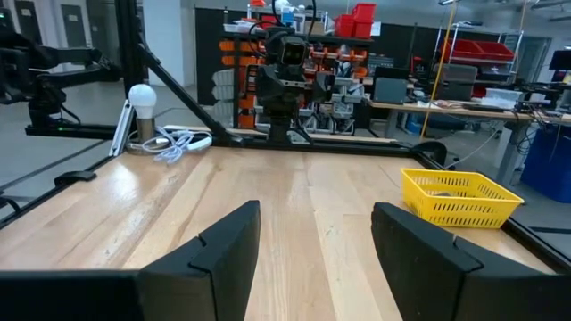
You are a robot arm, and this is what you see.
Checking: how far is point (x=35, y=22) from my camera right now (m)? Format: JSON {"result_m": 4.250}
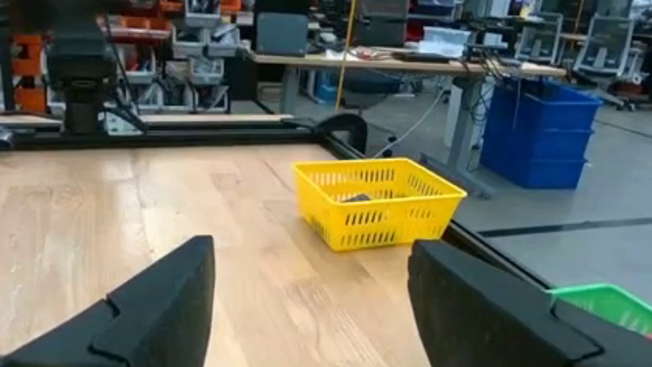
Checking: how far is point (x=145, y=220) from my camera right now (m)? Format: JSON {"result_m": 0.501}
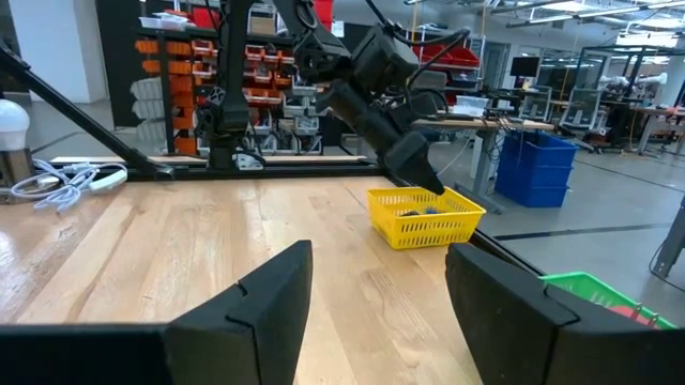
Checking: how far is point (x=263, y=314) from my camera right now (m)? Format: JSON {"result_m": 0.062}
